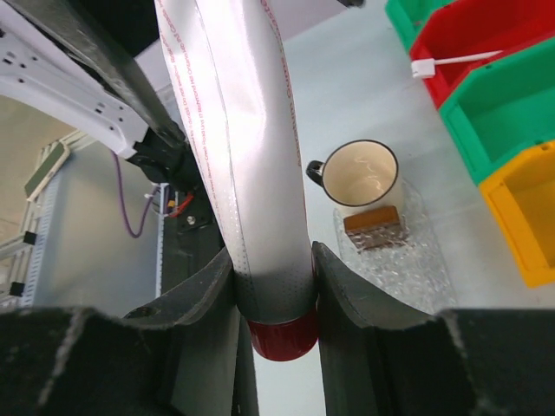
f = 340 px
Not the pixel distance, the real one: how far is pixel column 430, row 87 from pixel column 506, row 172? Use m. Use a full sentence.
The 3D distance between pixel column 430, row 87 and pixel column 506, row 172 comes to 0.181 meters.
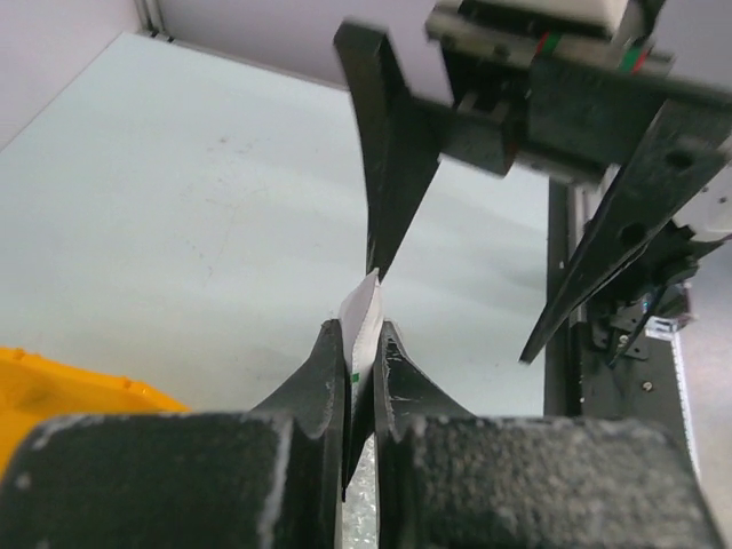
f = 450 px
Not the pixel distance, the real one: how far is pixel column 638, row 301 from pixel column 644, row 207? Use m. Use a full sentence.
The 3D distance between pixel column 638, row 301 and pixel column 644, row 207 comes to 0.455 meters.
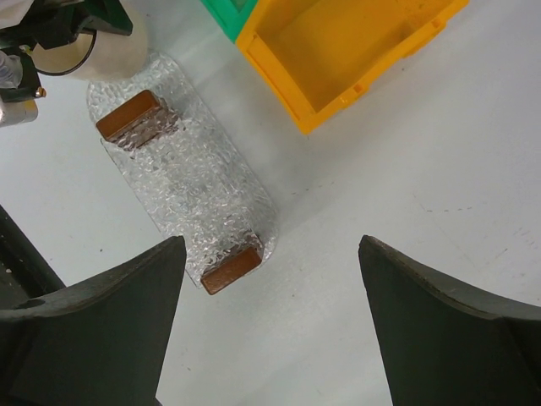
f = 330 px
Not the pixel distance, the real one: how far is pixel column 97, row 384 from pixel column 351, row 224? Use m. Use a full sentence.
The 3D distance between pixel column 97, row 384 and pixel column 351, row 224 comes to 0.334 meters.
